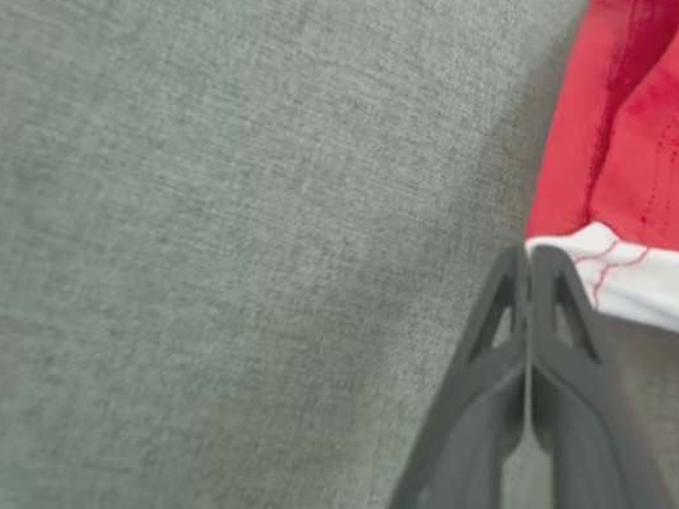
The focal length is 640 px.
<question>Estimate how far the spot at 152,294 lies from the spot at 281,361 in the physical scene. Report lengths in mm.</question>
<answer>25 millimetres</answer>
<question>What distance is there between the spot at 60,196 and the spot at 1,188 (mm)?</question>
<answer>8 millimetres</answer>
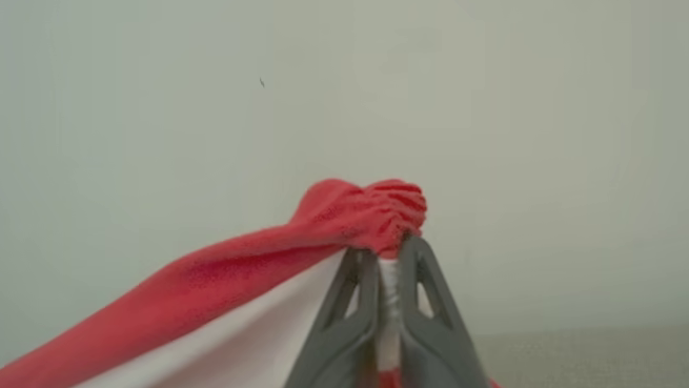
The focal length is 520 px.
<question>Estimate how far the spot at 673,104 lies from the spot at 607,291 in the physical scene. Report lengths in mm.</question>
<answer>210 millimetres</answer>
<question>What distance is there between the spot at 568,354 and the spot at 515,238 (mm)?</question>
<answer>188 millimetres</answer>
